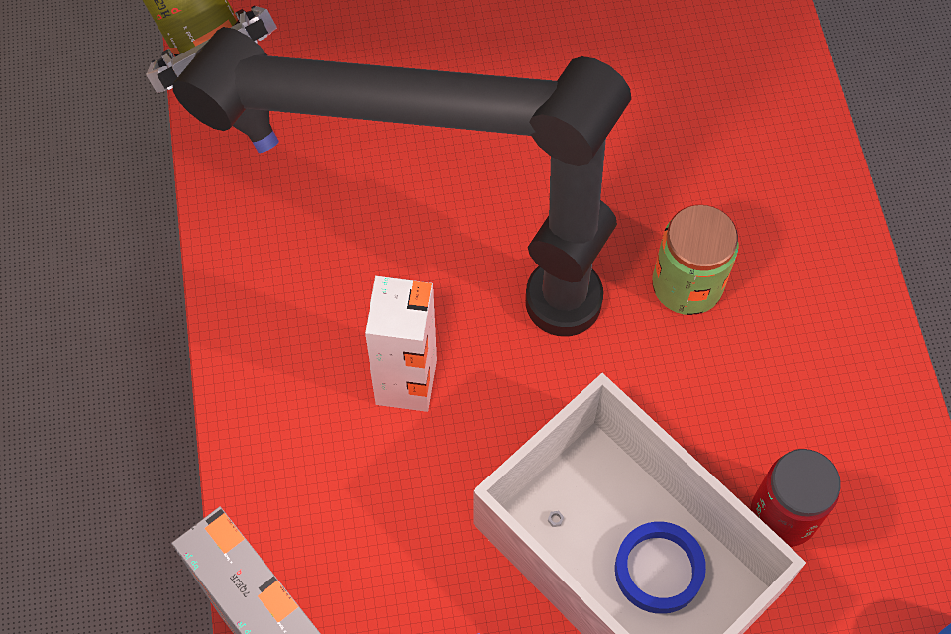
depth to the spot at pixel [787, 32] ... 6.4ft
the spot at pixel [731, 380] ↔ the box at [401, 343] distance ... 1.4ft
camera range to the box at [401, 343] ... 5.0ft
